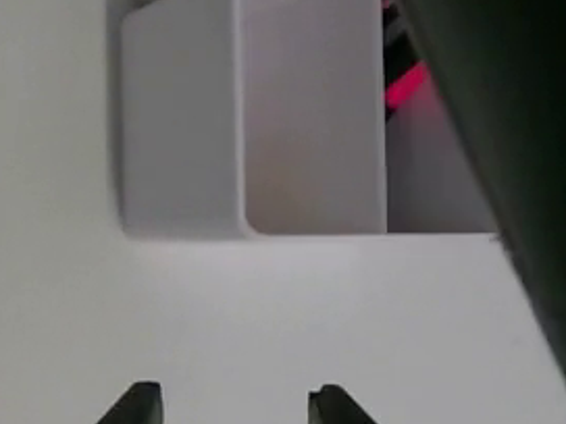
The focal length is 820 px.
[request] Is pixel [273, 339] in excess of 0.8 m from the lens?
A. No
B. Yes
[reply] A. No
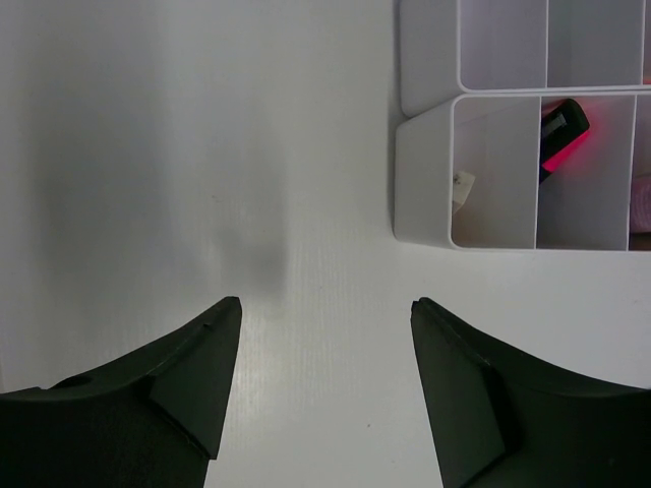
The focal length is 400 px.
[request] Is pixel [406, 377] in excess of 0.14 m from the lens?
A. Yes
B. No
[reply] A. Yes
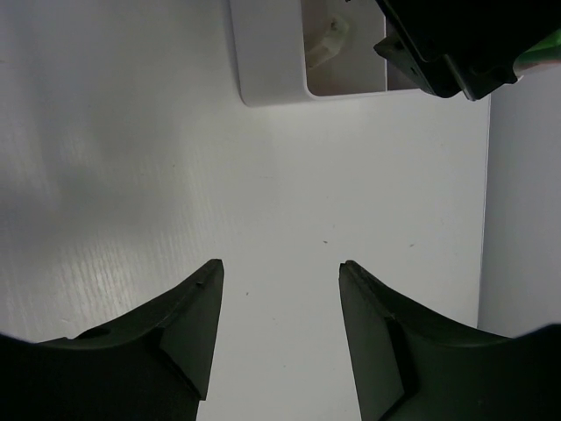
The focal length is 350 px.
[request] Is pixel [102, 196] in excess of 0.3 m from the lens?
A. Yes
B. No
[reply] B. No
